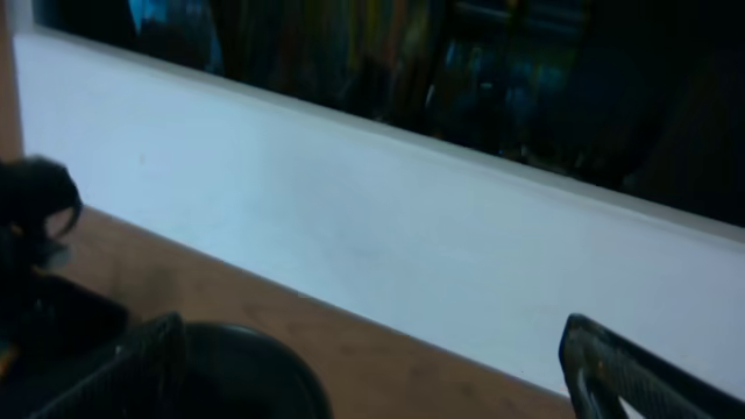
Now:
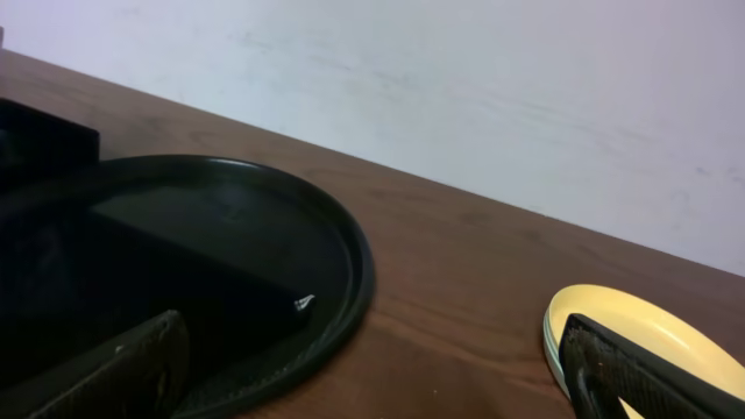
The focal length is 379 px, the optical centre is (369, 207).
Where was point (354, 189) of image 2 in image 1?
[327, 344]
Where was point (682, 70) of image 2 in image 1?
[573, 265]
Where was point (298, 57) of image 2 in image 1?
[288, 222]
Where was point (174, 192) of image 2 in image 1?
hidden
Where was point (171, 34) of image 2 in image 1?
[185, 192]
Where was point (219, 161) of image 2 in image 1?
[220, 326]
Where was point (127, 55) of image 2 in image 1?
[145, 202]
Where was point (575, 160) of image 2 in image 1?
[504, 320]
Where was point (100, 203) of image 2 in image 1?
hidden
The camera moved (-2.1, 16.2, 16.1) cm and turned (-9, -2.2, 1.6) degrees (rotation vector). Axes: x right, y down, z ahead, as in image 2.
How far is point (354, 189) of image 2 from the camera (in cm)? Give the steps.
Match in image 1: (327, 344)
Lens distortion: small
With the camera's turn undone = (327, 344) rotated by (9, 2.2, -1.6) degrees = (346, 280)
Shift in y = 280 - 189 = 91 px
Pixels from centre = 280 - 207 = 73 px
Depth = (focal length * move down - pixels from centre * move ahead) / shift = (379 * 16.2 - 73 * 16.1) / 91 = (6139.8 - 1175.3) / 91 = 4964.5 / 91 = 54.6 cm
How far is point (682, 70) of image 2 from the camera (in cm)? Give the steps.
Match in image 1: (573, 265)
Lens distortion: small
With the camera's turn undone = (573, 265) rotated by (9, 2.2, -1.6) degrees = (591, 200)
Shift in y = 200 - 70 = 130 px
Pixels from centre = 200 - 207 = -7 px
Depth = (focal length * move down - pixels from centre * move ahead) / shift = (379 * 16.2 - (-7) * 16.1) / 130 = (6139.8 - (-112.7)) / 130 = 6252.5 / 130 = 48.1 cm
